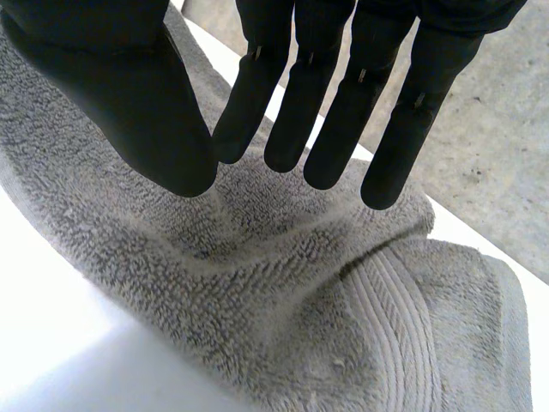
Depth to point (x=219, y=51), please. ~70.2 cm
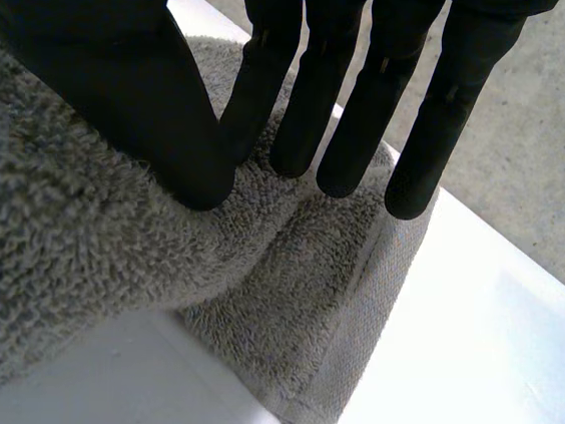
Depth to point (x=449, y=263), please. ~35.4 cm
